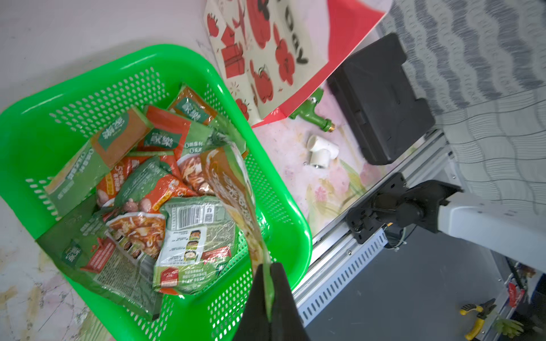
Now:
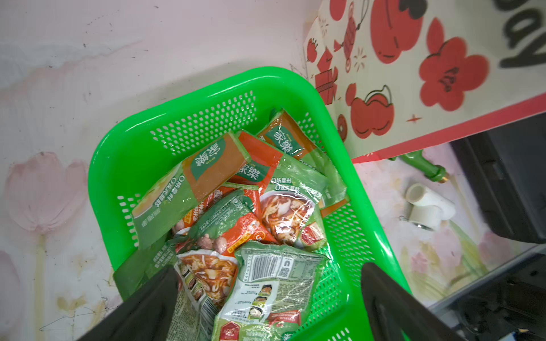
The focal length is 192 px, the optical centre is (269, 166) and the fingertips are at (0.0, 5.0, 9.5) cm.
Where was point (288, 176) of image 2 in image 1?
[198, 140]
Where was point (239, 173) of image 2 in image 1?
[154, 143]
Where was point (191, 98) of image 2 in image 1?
[88, 78]
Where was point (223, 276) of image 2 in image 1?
[154, 231]
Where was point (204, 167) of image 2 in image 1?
[111, 139]
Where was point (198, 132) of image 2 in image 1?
[107, 111]
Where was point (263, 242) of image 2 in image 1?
[185, 197]
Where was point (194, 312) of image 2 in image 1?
[132, 265]
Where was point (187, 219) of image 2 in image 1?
[110, 191]
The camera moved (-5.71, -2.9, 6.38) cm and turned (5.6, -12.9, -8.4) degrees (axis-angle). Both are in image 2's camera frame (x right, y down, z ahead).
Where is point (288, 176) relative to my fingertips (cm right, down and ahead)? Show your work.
Match in image 1: (198, 140)
Lens distortion: small
With the camera's turn undone = (198, 140) rotated by (-5.6, 12.9, 8.4) degrees = (247, 153)
Parallax in x = 247 - 288 = -41 px
Pixels from centre = 247 - 269 = -22 px
Depth = (focal length * move right - pixels from centre * move ahead) / parallax = (192 * (-5.71) - (-22) * 6.38) / (-41) = (-1096.32 - (-140.36)) / (-41) = -955.96 / (-41) = 23.3 cm
Right of the camera = (x - centre x) * depth / focal length = (288 - 269) * 23.3 / 192 = 2.3 cm
Down from the camera = (y - centre y) * depth / focal length = (176 - 166) * 23.3 / 192 = 1.2 cm
From the fingertips = (right, down, depth) - fingertips = (2.3, 1.2, 23.3) - (0.0, 5.0, 9.5) = (2.3, -3.8, 13.8) cm
Between the fingers? no
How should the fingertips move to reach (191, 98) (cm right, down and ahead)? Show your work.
Match in image 1: (88, 78)
Lens distortion: small, but non-square pixels can throw off triangulation
Depth ~ 21.1 cm
Right of the camera ~ -8.5 cm
Down from the camera ~ -6.9 cm
From the fingertips = (right, down, depth) - fingertips = (-8.5, -6.9, 21.1) - (0.0, 5.0, 9.5) = (-8.5, -11.9, 11.6) cm
Between the fingers? no
